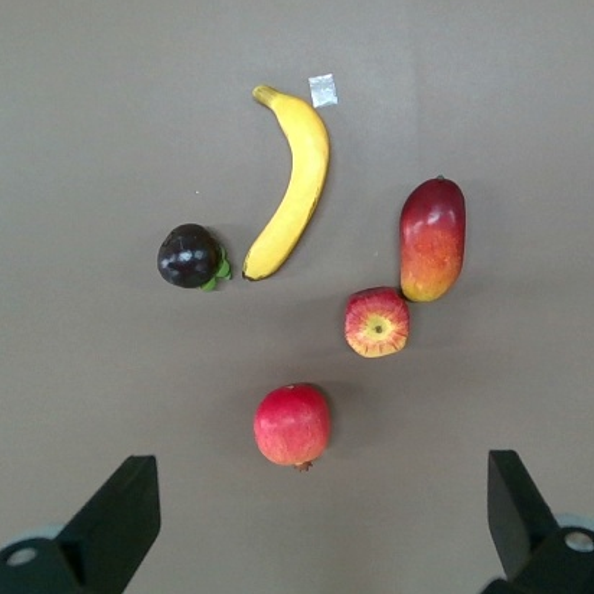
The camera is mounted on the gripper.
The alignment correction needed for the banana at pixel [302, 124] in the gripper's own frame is two inches to the left and six inches up.
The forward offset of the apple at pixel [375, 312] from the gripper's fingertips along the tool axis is fourteen inches.
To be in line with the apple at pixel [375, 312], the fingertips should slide one inch to the right.
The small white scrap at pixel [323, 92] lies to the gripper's left.
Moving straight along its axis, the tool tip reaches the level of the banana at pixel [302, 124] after fifteen inches.
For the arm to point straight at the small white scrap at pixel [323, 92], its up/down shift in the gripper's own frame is seven inches up.
